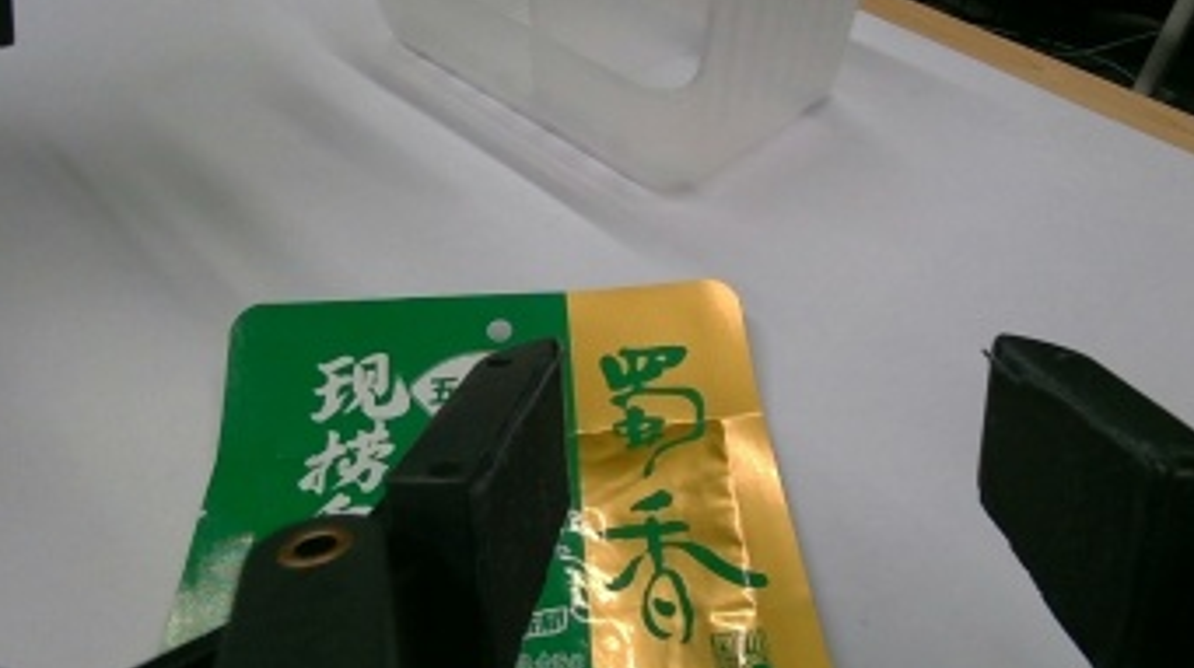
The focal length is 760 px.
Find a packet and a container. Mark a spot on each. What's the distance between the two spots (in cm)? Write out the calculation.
Packet: at (677, 620), depth ≈ 19.5 cm
Container: at (653, 29), depth ≈ 37.7 cm
Gap across the image ≈ 22.6 cm
Depth gap = 37.7 − 19.5 = 18.2 cm
Total distance = √(gap across the image² + depth gap²) = √(22.6² + 18.2²) = 29.0 cm
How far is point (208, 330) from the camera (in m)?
0.27
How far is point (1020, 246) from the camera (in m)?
0.31
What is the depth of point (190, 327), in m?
0.27
